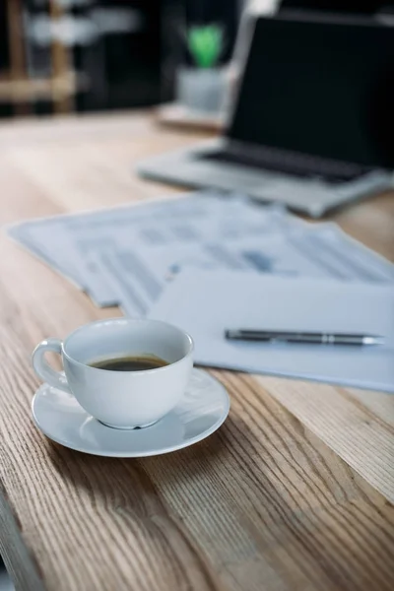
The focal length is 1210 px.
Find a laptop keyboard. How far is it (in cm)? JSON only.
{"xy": [290, 164], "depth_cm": 166.5}
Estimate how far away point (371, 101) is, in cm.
160.6
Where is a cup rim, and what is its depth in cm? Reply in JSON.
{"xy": [127, 322], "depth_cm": 96.9}
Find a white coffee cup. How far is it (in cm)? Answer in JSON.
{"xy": [121, 385], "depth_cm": 87.4}
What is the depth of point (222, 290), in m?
1.180
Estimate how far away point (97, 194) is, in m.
1.567
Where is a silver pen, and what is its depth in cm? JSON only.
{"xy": [301, 338], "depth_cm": 106.9}
